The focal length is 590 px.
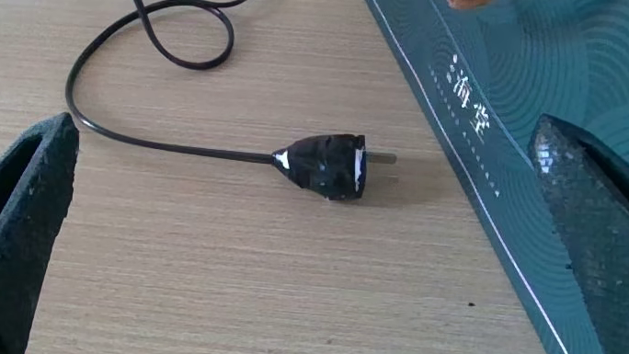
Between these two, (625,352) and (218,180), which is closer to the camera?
(625,352)

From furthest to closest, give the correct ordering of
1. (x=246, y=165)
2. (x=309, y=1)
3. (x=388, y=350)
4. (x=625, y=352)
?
(x=309, y=1), (x=246, y=165), (x=388, y=350), (x=625, y=352)

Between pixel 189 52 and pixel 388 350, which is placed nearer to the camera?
pixel 388 350

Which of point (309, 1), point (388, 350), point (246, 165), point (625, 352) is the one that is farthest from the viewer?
point (309, 1)

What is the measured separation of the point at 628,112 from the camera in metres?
0.187

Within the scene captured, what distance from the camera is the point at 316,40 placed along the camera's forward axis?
36.8cm

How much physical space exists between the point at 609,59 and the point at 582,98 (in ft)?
0.059

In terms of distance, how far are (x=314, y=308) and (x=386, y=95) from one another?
0.466ft

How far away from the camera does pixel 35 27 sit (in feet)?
1.188

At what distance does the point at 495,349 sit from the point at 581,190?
15.7 cm

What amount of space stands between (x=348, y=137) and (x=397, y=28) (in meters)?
0.100

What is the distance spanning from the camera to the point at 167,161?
301mm

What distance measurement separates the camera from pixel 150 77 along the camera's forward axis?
1.113 feet

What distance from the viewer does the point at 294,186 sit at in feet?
0.972

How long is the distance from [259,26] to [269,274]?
18.1 centimetres

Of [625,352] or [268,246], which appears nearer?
[625,352]

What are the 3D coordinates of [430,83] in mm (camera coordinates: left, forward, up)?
(-60, 315, 49)

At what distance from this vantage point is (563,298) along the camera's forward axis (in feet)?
0.757

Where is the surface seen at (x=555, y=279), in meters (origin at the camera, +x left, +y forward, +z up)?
(-0.090, 0.234, -0.038)

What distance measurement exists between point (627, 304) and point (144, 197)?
23.0cm

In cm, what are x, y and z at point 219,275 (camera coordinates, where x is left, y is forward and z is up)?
(4.2, 25.9, -4.3)

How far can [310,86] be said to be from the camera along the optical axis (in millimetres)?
342

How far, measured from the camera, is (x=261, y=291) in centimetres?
25.6
